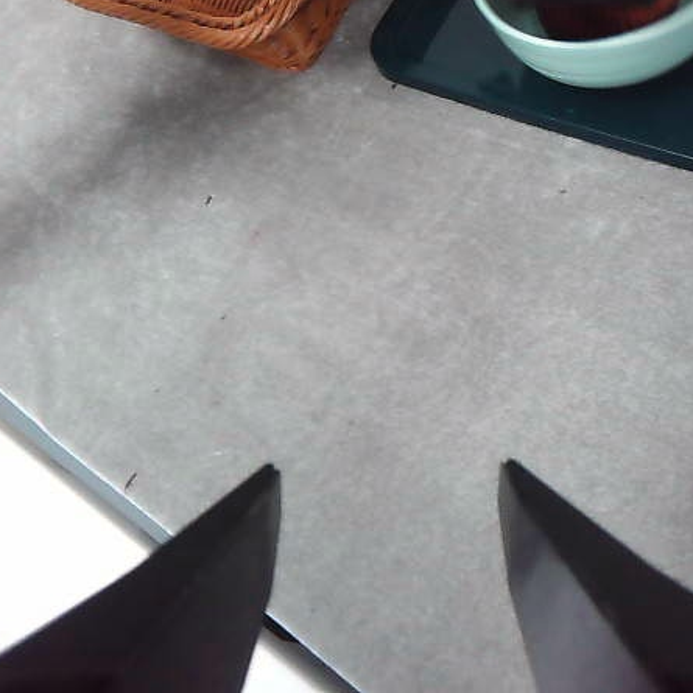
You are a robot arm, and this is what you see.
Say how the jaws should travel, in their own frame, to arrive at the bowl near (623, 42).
3.5 inches right; 2.9 inches up; 7.2 inches forward

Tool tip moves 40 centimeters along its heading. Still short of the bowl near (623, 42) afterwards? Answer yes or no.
no

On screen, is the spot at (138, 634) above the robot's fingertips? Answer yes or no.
no

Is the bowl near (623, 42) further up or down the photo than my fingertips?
up

